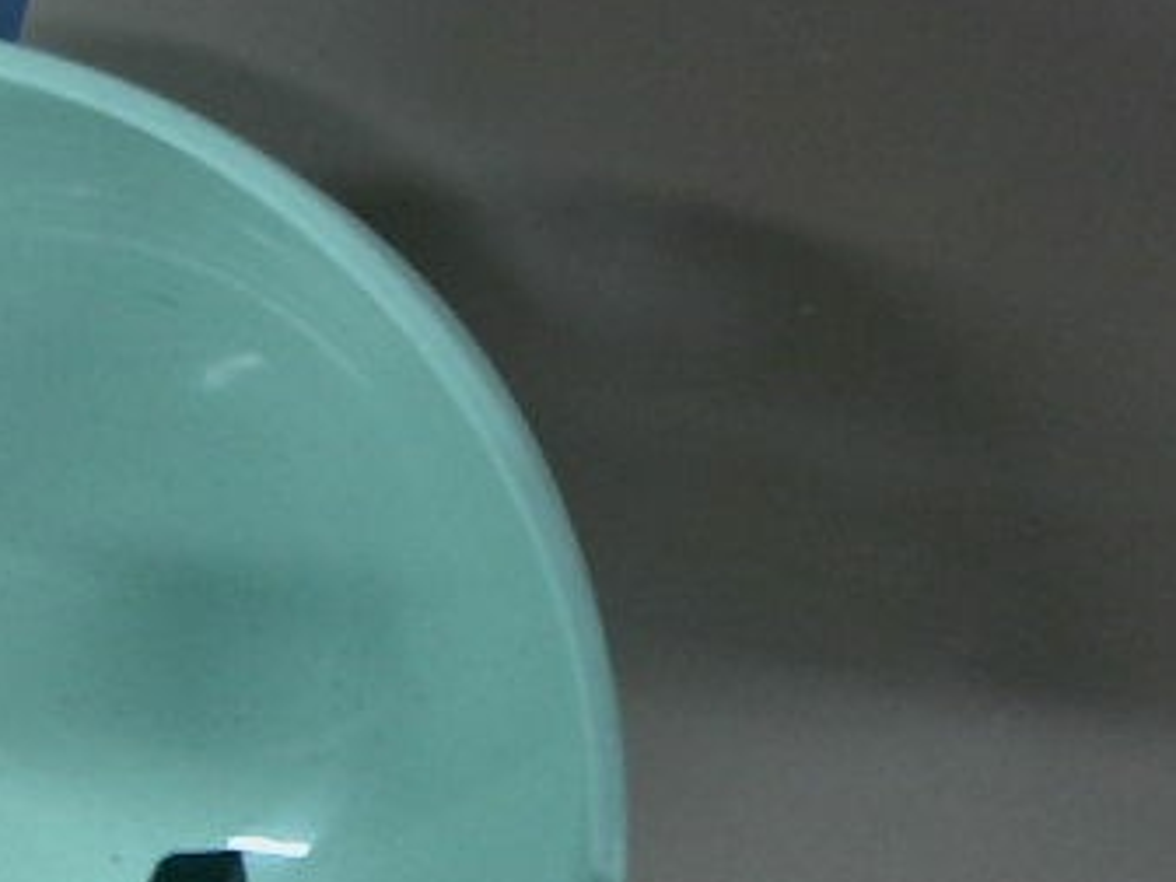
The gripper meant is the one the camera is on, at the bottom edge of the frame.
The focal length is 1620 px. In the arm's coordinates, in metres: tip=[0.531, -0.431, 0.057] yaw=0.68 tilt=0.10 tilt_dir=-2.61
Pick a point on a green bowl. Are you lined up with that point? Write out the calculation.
Green bowl: pixel (5, 509)
Spot straight below the gripper: (748, 683)
Gap right in the picture ~ -0.097 m
Gap up in the picture ~ 0.026 m
Picture right, in the arm's axes = (cos(yaw), sin(yaw)) = (cos(0.68), sin(0.68)) = (0.778, 0.629)
Picture up, in the arm's axes = (-sin(yaw), cos(yaw)) = (-0.629, 0.778)
Move = gap right * picture right + gap up * picture up = -0.097 * (0.778, 0.629) + 0.026 * (-0.629, 0.778) = (-0.092, -0.041) m
Goal = tip + move = (0.531, -0.431) + (-0.092, -0.041) = (0.439, -0.472) m
Length of the move = sqrt((-0.092)**2 + (-0.041)**2) = 0.101 m
Lined up (within 0.02 m)? 0.101 >= 0.02, so no
